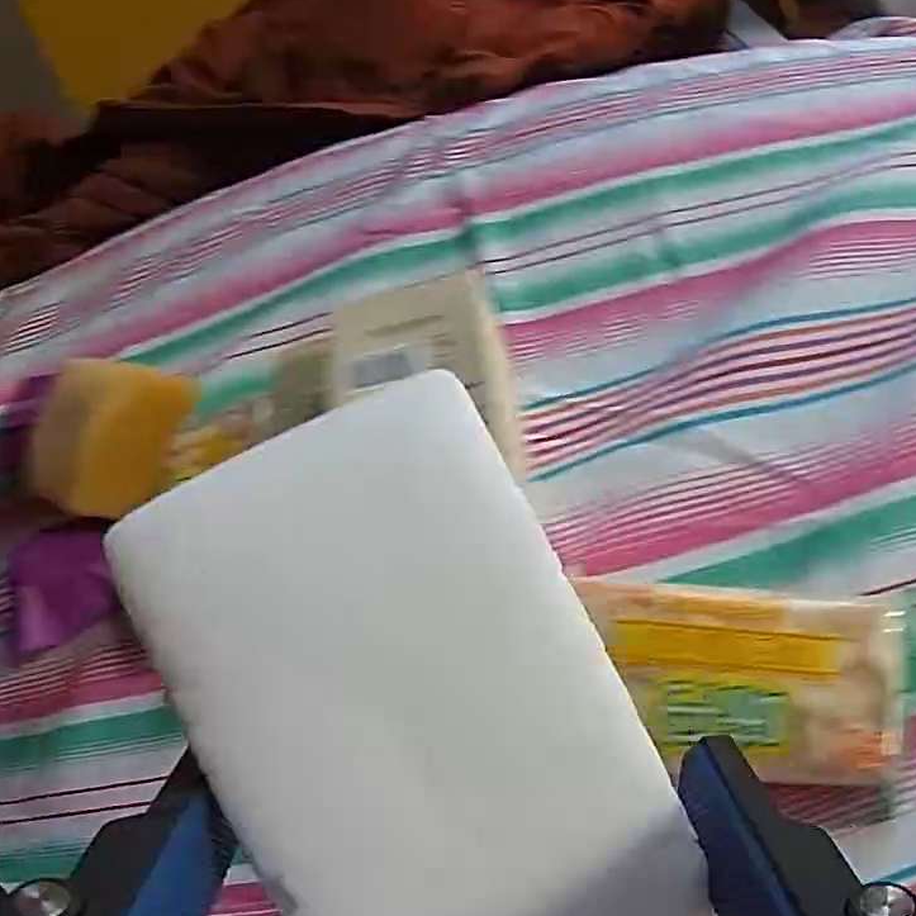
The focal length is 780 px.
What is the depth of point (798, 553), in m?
0.220
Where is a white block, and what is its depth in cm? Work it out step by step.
Pixel: (412, 724)
Endpoints: (238, 832), (602, 646)
Apparent size = sqrt((602 - 238)^2 + (832 - 646)^2) = 409 px
True size ≈ 5.7 cm
Distance from the camera = focal length * true size / apparent size = 780 * 5.7 / 409 = 10.9 cm
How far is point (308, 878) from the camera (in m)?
0.097
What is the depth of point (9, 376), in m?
0.376
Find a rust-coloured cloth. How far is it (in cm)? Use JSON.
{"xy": [335, 55], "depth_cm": 44.7}
